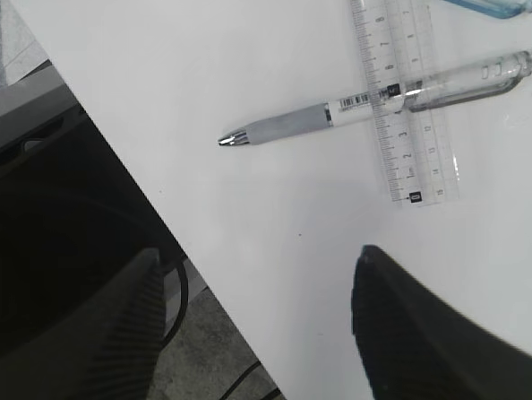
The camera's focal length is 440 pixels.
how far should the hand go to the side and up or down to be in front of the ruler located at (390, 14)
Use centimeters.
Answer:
6.0 centimeters right, then 5.4 centimeters up
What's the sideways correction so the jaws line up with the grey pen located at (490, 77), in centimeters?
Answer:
10.0 centimeters right
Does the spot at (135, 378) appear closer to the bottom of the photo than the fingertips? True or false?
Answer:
True
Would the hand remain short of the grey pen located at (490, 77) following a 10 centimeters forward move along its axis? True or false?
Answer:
False
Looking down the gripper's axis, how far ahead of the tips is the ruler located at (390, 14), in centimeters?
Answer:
About 10.0 centimeters
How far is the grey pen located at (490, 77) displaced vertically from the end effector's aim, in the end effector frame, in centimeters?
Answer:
3.1 centimeters up
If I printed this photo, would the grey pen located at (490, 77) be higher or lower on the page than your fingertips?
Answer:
Higher
